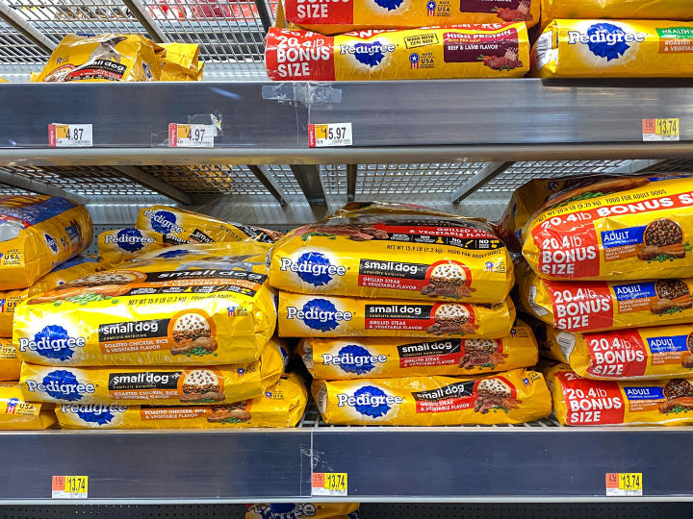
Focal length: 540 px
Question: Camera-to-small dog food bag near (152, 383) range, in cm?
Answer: 81.2

